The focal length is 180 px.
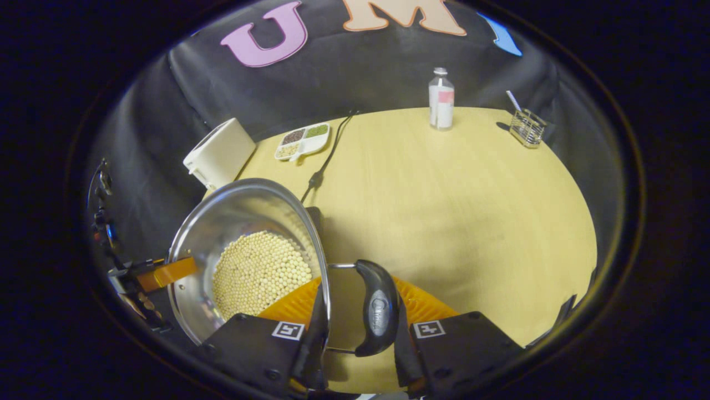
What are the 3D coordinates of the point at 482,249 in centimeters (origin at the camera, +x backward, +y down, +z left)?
(-21.1, 7.7, -19.2)

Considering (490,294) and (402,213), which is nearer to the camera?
(490,294)

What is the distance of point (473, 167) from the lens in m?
0.304

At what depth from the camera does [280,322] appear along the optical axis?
6.4 cm

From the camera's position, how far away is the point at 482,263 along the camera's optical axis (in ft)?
0.657

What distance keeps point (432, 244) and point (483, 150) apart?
0.300 m

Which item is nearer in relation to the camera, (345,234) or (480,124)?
(345,234)

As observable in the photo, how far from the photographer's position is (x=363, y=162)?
0.374 metres

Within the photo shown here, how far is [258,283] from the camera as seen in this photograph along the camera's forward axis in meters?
0.175

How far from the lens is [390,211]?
0.954 ft

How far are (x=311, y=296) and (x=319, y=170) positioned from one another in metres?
0.310

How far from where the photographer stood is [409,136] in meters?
0.402

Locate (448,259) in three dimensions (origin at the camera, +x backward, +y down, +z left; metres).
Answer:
(-0.221, 0.088, -0.133)

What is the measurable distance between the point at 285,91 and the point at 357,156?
1.219 ft

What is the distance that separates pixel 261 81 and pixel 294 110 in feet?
0.586

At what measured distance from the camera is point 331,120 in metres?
0.550

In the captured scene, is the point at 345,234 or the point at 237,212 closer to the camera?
the point at 237,212
